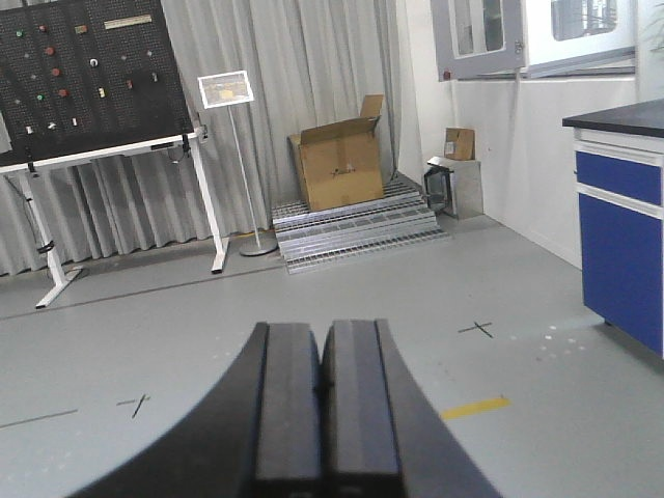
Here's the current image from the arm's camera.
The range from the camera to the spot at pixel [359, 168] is 3.27 metres.
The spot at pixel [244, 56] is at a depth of 3.56 metres.
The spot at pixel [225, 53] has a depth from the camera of 3.50 metres.
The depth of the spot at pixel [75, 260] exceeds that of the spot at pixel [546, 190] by 1.21 metres.
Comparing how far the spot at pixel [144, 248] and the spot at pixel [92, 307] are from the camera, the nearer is the spot at pixel [92, 307].
